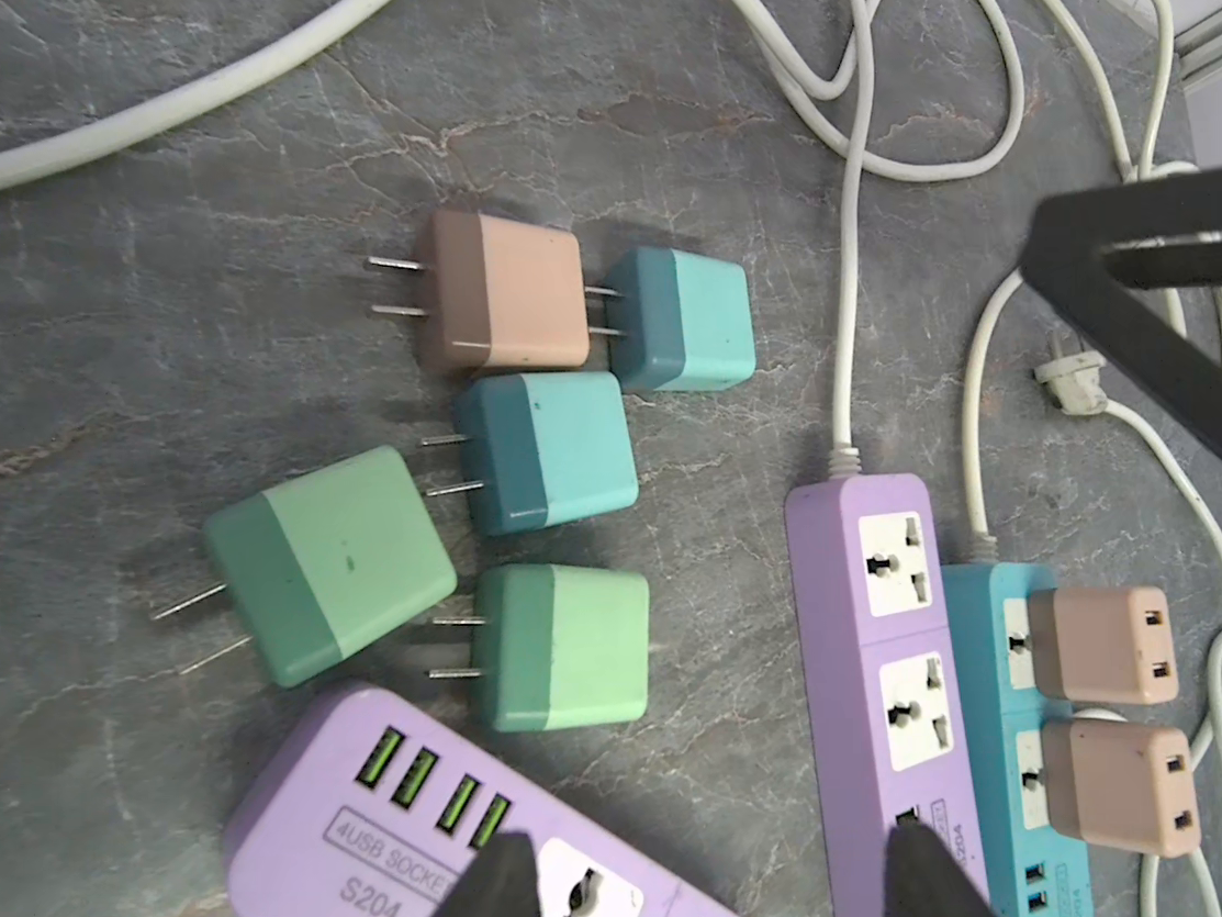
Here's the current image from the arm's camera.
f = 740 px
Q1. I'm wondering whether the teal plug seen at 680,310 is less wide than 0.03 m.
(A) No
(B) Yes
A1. (A)

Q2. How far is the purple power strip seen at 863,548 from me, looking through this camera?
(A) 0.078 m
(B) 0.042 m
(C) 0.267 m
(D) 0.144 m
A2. (C)

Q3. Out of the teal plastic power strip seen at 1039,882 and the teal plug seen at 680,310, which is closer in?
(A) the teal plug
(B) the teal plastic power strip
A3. (A)

